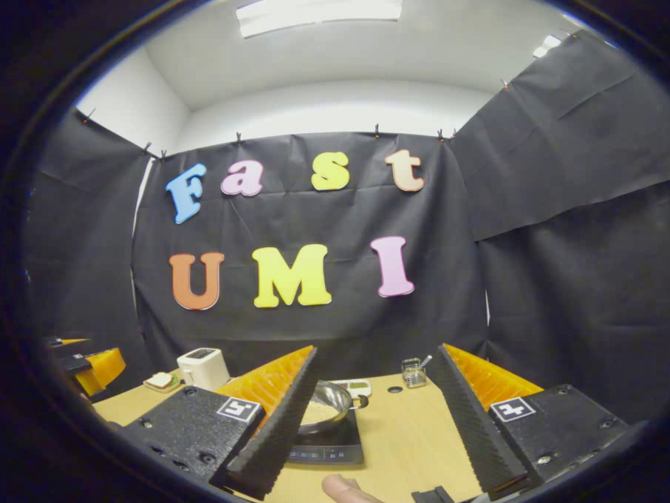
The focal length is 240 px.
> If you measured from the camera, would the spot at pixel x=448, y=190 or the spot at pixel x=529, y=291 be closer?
The spot at pixel x=529, y=291, it seems.
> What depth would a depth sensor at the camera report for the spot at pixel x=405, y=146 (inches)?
Depth: 44.3 inches.
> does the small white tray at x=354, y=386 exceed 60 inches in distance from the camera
no
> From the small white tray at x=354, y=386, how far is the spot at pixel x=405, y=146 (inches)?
Around 50.3 inches.
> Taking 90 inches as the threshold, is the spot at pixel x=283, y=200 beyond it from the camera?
no
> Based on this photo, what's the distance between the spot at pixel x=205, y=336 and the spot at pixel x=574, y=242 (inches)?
58.1 inches or so.
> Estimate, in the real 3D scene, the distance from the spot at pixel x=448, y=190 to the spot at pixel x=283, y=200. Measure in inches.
Approximately 31.2 inches.
